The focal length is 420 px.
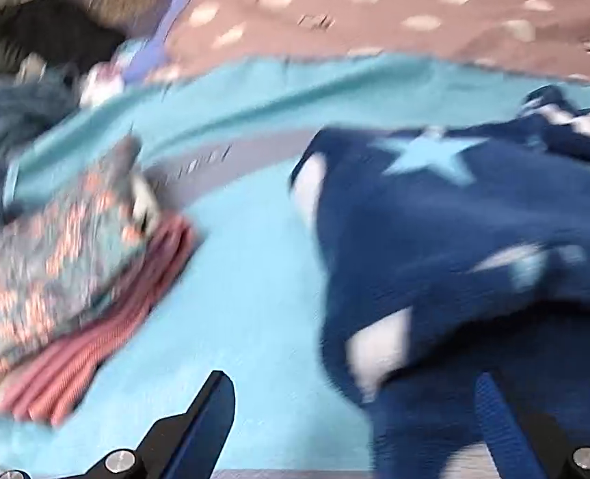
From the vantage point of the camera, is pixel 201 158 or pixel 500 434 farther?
pixel 201 158

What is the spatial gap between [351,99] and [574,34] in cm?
57.7

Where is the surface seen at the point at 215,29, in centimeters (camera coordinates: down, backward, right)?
(-46.2, -84.1, -19.0)

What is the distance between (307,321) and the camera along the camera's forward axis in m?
0.199

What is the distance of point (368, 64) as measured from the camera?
0.604m

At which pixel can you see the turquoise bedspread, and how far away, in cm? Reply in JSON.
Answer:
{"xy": [253, 303], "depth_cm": 22.5}

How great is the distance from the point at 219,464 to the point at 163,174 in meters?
0.387

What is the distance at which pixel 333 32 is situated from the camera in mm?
705

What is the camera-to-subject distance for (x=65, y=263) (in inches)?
11.15

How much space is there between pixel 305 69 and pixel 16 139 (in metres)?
0.499

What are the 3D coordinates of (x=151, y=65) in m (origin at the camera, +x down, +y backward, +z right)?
(-0.360, -0.791, -0.308)

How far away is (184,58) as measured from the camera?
789mm

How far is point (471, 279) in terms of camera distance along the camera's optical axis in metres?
0.122

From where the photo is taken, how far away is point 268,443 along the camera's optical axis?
0.506ft

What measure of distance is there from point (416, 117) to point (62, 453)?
558mm

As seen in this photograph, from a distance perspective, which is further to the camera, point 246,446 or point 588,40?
point 588,40

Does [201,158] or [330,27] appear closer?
[201,158]

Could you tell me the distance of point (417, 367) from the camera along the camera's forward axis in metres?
0.131
